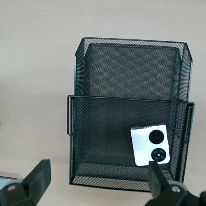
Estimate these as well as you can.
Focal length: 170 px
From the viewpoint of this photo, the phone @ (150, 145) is 347 mm away.
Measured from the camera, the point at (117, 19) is 454 mm away.
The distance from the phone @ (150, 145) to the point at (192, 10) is 373 mm.
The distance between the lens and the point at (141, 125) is 485 mm.
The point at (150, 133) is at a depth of 344 mm.
